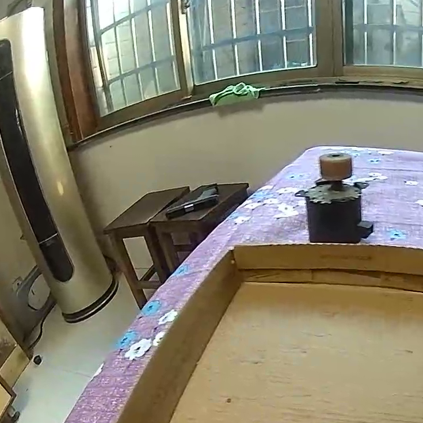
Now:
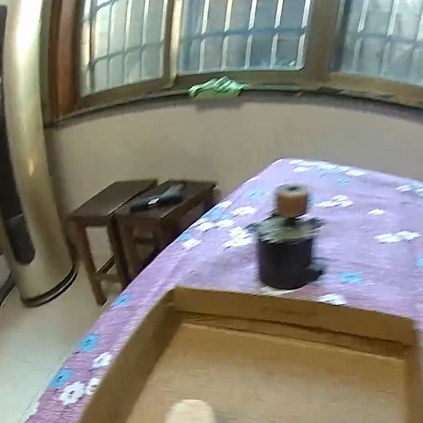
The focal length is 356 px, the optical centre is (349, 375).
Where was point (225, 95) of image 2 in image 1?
[246, 98]
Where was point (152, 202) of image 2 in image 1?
[188, 207]
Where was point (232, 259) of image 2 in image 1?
[284, 227]
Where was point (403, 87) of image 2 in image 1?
[416, 72]
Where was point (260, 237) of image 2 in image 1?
[310, 201]
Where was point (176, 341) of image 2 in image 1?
[239, 297]
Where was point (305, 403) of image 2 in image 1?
[371, 335]
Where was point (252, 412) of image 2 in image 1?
[321, 346]
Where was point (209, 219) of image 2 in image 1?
[254, 200]
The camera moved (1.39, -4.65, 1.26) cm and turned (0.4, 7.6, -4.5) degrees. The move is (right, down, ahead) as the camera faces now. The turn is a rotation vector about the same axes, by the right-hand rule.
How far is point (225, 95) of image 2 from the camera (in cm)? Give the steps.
Same point in image 1: (246, 98)
Lens distortion: too large to triangulate
Depth ≈ 91.1 cm
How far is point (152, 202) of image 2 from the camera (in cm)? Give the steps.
Same point in image 1: (188, 207)
Lens distortion: too large to triangulate
Depth ≈ 100.6 cm
